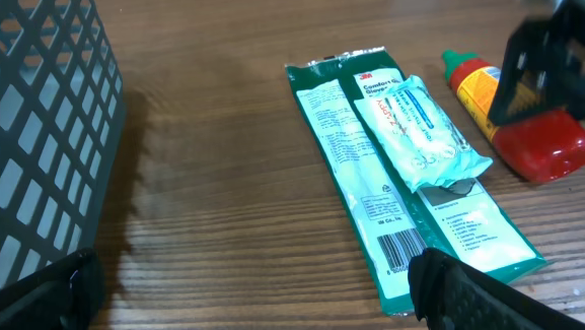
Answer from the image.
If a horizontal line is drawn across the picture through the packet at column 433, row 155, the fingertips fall below it.
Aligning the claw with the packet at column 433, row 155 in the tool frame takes 15.5 centimeters to the right and 6.4 centimeters down.
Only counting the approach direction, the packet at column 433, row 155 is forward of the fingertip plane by 19.2 centimeters.
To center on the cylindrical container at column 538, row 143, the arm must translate right.
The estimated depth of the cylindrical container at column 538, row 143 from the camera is 28.5 centimeters.
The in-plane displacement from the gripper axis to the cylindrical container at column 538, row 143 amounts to 24.4 centimeters to the right and 5.0 centimeters down.
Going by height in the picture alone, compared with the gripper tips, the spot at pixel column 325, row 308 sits lower.
